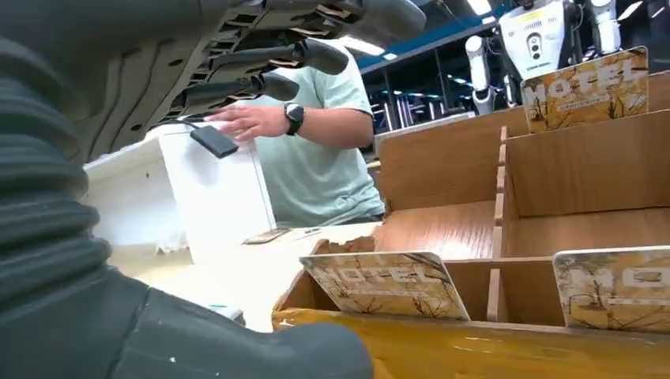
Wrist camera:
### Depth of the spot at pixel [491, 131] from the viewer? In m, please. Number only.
0.232

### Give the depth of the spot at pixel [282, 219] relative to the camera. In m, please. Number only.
0.896

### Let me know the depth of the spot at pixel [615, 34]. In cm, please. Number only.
143.0

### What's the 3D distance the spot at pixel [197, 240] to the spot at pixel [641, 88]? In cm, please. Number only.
59.7

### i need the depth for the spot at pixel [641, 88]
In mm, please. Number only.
169

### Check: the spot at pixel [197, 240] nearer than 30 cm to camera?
no

